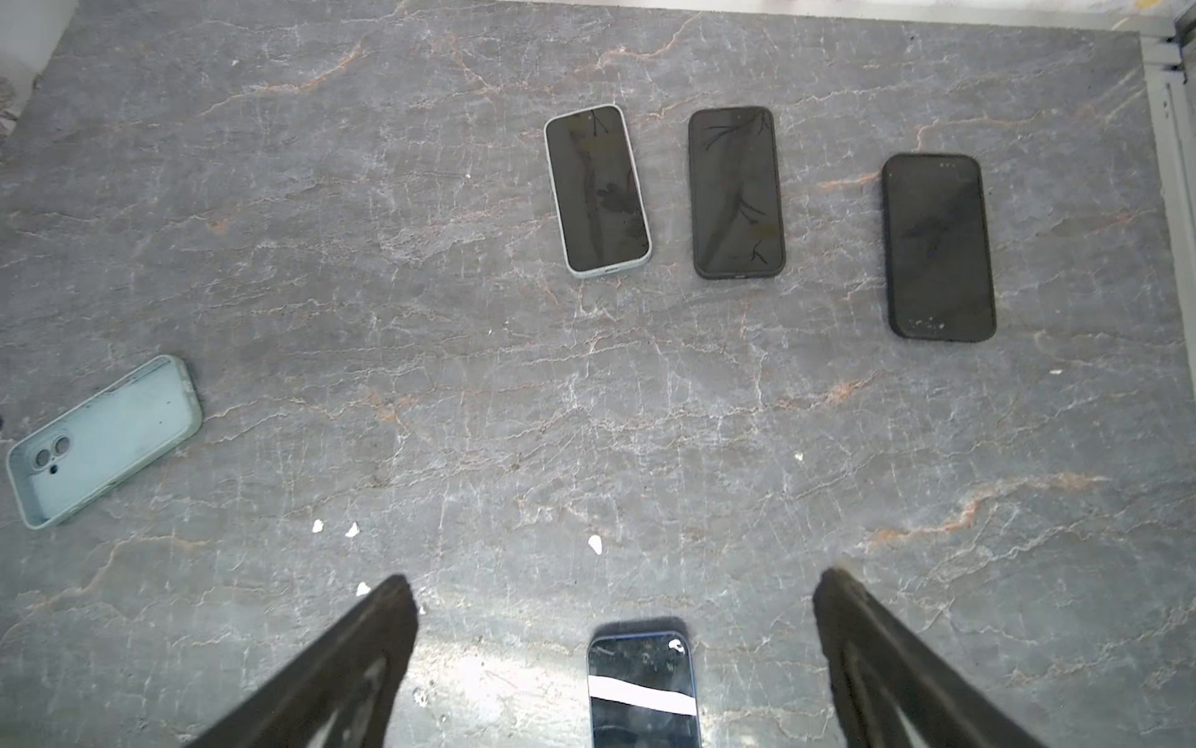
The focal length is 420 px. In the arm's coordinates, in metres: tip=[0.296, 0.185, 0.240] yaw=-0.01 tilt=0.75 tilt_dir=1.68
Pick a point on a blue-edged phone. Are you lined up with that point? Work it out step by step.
Blue-edged phone: at (641, 666)
Spot straight below the gripper: (642, 520)
Gap right in the picture: about -0.002 m
Gap up in the picture: about -0.086 m
Picture right, in the arm's axes = (cos(yaw), sin(yaw)) = (cos(-0.01), sin(-0.01)) = (1.000, -0.010)
Picture up, in the arm's axes = (-sin(yaw), cos(yaw)) = (0.010, 1.000)
Move = gap right * picture right + gap up * picture up = -0.002 * (1.000, -0.010) + (-0.086) * (0.010, 1.000) = (-0.003, -0.086) m
New position = tip + move = (0.296, 0.185) + (-0.003, -0.086) = (0.293, 0.099) m
Length of the move = sqrt((-0.003)^2 + (-0.086)^2) = 0.086 m
Lined up (within 0.02 m)? 0.086 >= 0.02, so no
